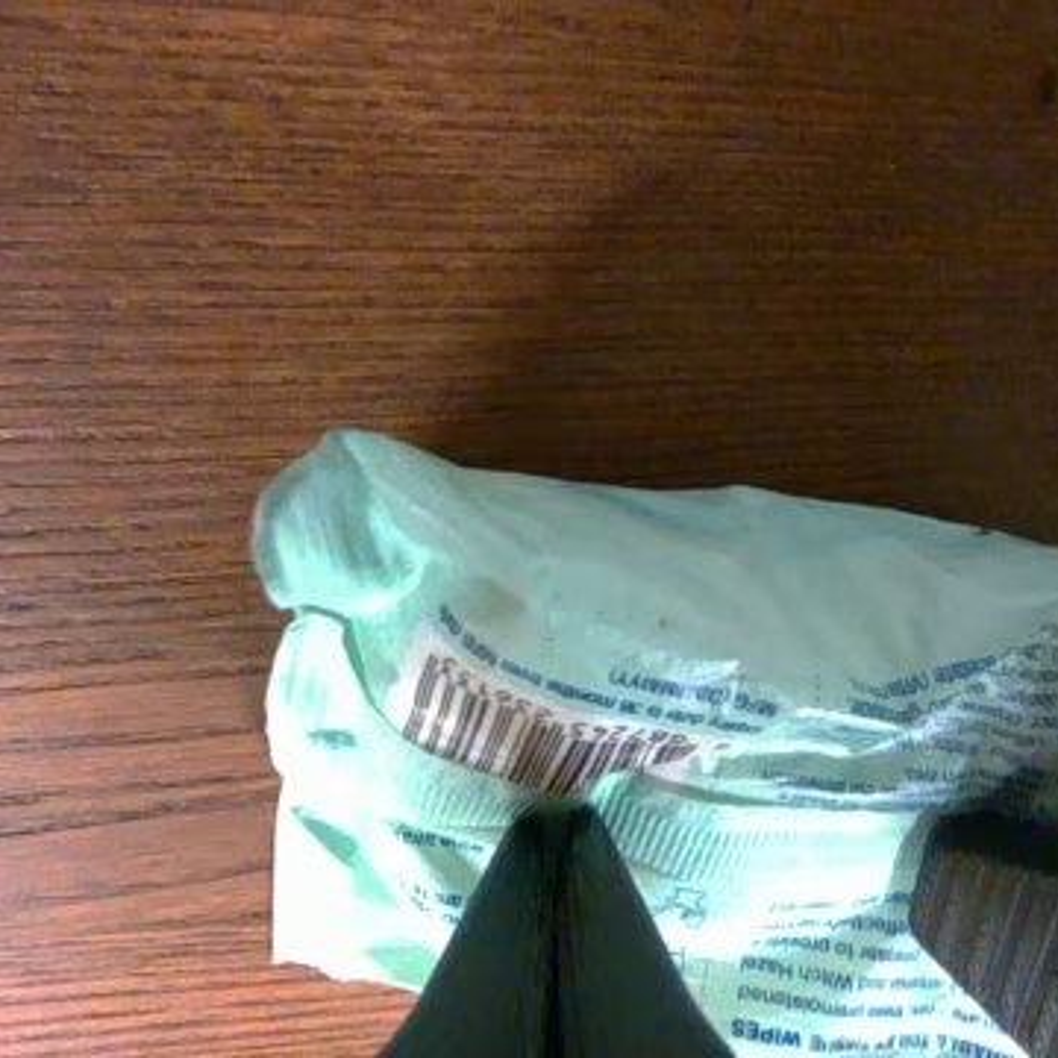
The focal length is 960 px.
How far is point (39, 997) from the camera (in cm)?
11.4
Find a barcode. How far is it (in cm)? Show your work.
Position in the image: (480, 724)
Edge pixels: (415, 696), (632, 769)
Size in the image = sqrt((632 - 415)^2 + (769 - 696)^2) = 229 px
Real size ≈ 2.3 cm
Distance = focal length * real size / size in the image = 960 * 2.3 / 229 = 9.6 cm
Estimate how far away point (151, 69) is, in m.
0.084
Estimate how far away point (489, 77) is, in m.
0.090
